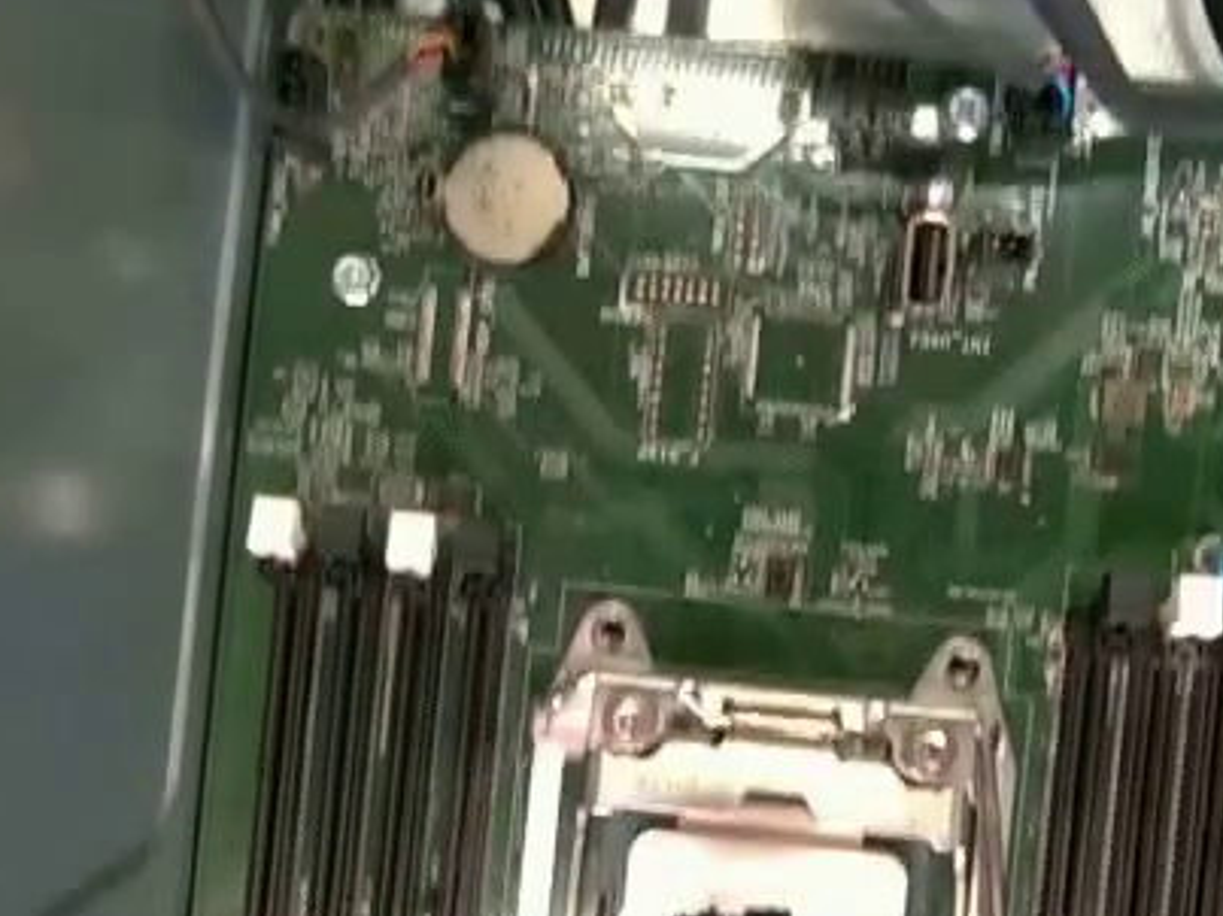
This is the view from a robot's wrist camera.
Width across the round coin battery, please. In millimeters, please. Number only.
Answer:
20
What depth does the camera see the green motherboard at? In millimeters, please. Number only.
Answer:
192
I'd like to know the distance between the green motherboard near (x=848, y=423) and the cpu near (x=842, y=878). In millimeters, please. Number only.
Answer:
70
